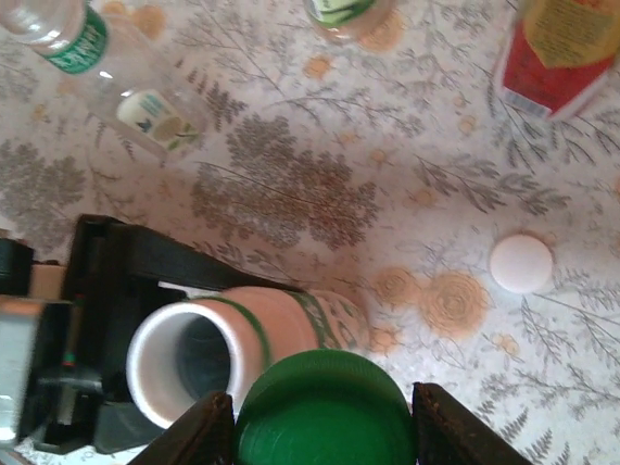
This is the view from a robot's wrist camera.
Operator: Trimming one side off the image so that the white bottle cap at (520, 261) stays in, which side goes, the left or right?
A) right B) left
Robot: B)
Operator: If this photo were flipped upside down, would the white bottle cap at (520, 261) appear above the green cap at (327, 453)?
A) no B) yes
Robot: A)
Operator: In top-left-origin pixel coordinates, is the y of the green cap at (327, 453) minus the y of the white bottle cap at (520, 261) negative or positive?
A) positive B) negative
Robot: A)
